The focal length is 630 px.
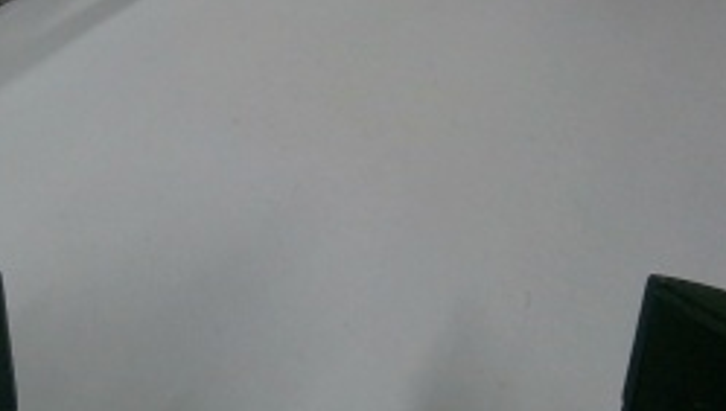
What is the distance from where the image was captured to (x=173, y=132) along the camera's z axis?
0.574 ft

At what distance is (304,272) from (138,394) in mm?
50

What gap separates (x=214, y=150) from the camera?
174 millimetres

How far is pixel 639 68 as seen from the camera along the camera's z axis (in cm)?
25.5

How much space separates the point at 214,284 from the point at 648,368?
3.64 inches

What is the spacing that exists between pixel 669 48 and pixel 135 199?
0.712 feet

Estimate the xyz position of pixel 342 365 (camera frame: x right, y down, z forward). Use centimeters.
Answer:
(-0.5, 3.5, 13.8)

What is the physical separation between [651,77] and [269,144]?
0.497ft

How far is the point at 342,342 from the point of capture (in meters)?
0.142

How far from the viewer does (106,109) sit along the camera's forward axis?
175mm

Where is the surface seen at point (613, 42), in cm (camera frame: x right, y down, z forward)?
(9.4, -6.2, 26.4)

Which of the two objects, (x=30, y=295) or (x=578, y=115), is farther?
(x=578, y=115)

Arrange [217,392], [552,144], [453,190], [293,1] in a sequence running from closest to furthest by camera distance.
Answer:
[217,392]
[453,190]
[552,144]
[293,1]

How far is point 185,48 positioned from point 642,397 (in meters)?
0.169

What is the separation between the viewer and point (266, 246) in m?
0.155

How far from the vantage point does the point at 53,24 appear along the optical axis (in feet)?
0.644

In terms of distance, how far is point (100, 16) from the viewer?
0.672ft

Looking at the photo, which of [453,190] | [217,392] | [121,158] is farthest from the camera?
[453,190]

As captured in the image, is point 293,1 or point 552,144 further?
point 293,1

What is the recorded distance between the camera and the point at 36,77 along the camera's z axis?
6.99 inches

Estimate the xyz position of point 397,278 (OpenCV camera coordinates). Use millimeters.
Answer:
(8, 18, 159)

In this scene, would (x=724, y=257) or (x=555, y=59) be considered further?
(x=555, y=59)

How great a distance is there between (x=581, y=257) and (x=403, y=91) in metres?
0.076
